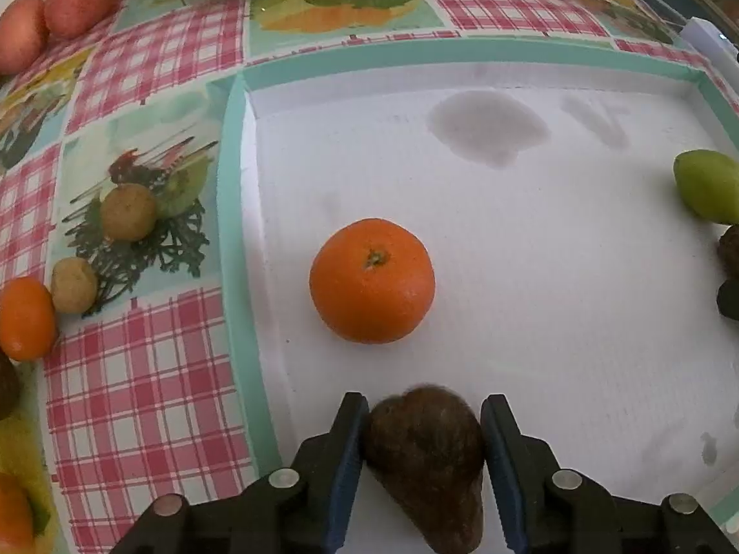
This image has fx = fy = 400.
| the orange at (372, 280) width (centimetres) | 4 |
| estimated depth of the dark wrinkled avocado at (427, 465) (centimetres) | 9 |
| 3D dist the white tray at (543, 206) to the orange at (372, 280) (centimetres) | 9 |
